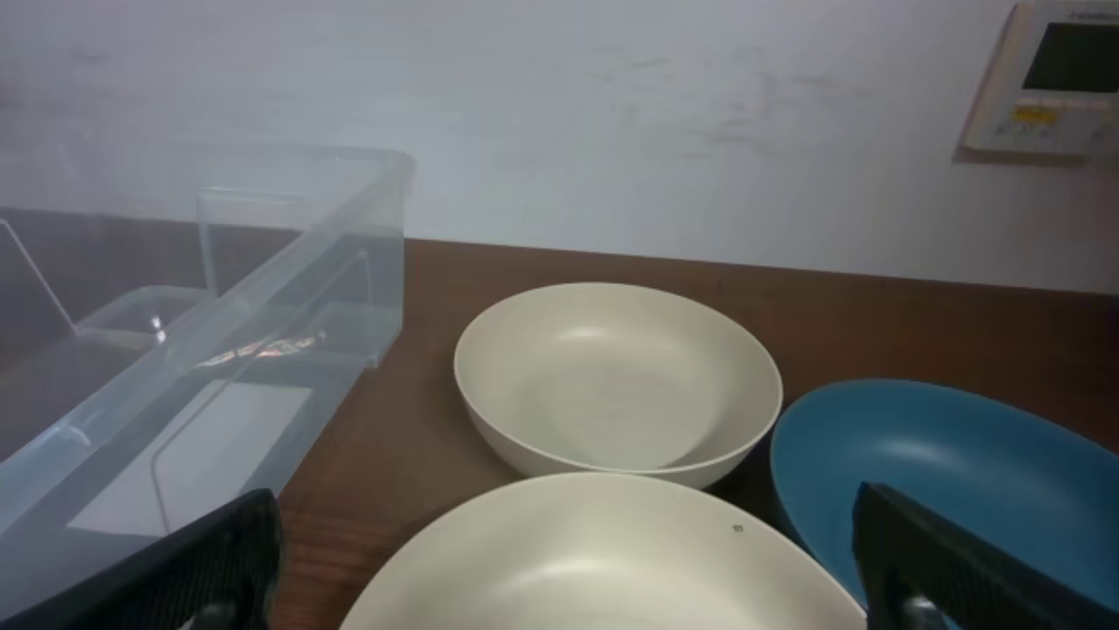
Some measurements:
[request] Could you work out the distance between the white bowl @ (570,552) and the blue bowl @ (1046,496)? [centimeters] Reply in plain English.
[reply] The distance of the white bowl @ (570,552) from the blue bowl @ (1046,496) is about 26.9 centimetres.
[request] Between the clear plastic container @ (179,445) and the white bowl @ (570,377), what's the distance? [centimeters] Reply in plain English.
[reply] As the crow flies, the clear plastic container @ (179,445) to the white bowl @ (570,377) is 25.1 centimetres.
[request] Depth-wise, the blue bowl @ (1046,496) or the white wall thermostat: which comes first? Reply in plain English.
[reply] Comparing how far the blue bowl @ (1046,496) and the white wall thermostat are from the camera, the nearer is the blue bowl.
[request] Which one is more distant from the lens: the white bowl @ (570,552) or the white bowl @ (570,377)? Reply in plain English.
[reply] In terms of distance to the camera, between the white bowl @ (570,552) and the white bowl @ (570,377) the larger belongs to the white bowl @ (570,377).
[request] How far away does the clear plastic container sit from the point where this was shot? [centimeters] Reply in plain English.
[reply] The range from the camera to the clear plastic container is 22.1 centimetres.
